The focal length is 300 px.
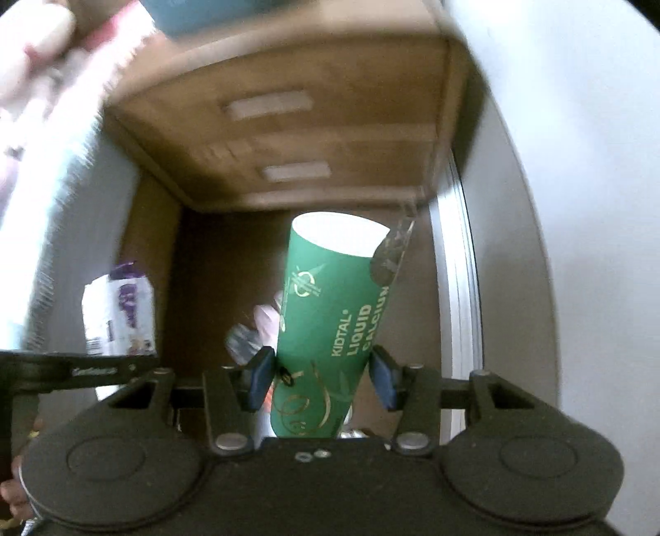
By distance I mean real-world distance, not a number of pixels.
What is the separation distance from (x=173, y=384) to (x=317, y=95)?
0.37 metres

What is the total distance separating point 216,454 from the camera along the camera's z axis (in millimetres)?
52

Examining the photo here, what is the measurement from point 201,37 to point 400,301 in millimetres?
612

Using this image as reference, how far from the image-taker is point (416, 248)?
685mm

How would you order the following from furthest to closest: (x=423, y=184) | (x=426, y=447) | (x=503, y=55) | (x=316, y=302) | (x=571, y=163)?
(x=423, y=184)
(x=503, y=55)
(x=571, y=163)
(x=316, y=302)
(x=426, y=447)

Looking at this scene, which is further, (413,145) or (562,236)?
(413,145)

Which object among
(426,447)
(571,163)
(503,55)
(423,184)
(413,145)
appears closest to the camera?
(426,447)

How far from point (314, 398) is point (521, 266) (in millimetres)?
328

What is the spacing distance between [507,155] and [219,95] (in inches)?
14.54

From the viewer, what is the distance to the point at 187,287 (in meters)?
0.72

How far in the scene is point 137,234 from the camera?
1.413 ft

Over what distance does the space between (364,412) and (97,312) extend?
512 mm

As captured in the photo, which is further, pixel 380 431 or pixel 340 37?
pixel 380 431

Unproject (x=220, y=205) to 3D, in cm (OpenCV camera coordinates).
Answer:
(-21.3, -15.5, 57.8)

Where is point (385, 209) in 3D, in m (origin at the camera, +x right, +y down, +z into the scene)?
(0.129, -0.157, 0.636)

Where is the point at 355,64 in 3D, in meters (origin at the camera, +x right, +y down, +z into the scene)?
(0.035, -0.255, 0.290)

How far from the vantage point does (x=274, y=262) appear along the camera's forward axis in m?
0.72

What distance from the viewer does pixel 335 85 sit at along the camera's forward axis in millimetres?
323

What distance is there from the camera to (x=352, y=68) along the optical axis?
0.30 meters

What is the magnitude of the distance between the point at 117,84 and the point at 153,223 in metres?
0.26

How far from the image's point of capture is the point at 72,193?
0.880 ft

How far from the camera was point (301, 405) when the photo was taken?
12.1 cm

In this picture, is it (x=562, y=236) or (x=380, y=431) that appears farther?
(x=380, y=431)
